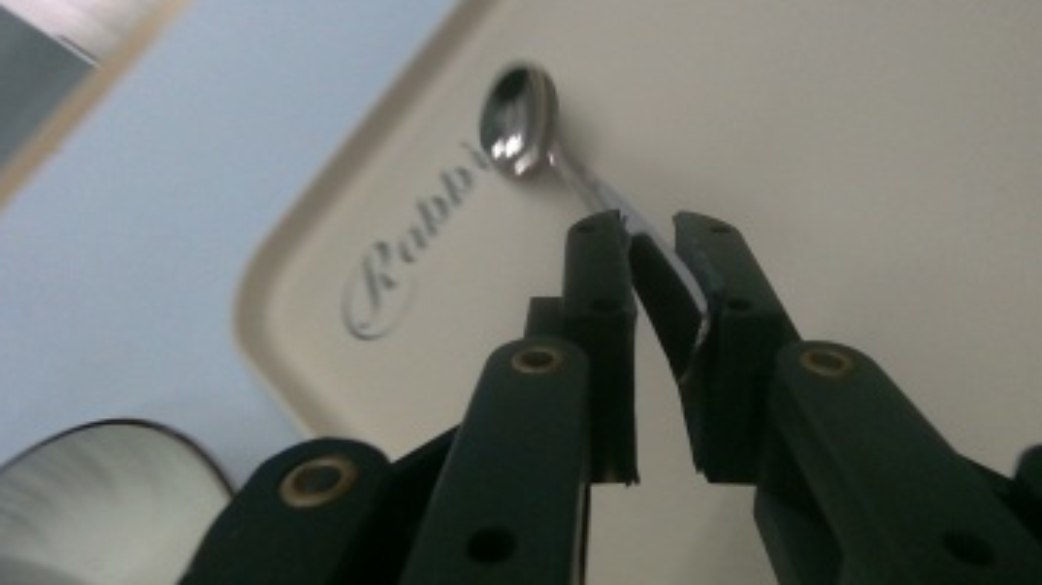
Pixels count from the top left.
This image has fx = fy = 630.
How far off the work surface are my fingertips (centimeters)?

7.1 cm

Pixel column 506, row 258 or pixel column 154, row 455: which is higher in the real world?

pixel column 154, row 455

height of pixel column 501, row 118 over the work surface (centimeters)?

1.6 cm

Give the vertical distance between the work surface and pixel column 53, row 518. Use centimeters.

2.0 cm

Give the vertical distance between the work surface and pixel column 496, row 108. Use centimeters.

1.7 cm

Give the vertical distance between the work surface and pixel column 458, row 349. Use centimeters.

0.0 cm

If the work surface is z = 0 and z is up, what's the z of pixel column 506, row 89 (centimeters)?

1.9 cm

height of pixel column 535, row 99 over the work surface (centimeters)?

1.9 cm

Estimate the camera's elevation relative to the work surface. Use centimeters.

16.2 cm

